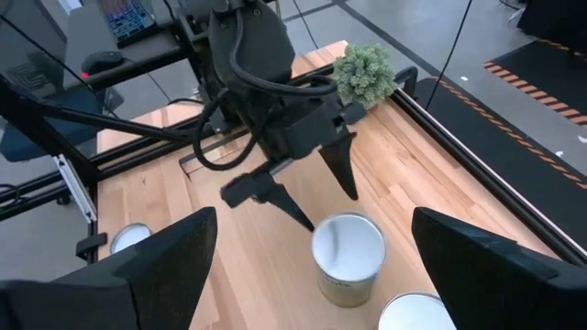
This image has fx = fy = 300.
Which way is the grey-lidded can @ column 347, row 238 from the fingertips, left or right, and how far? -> right: 4.0 centimetres
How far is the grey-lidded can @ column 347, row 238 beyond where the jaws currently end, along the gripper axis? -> 13.4 centimetres
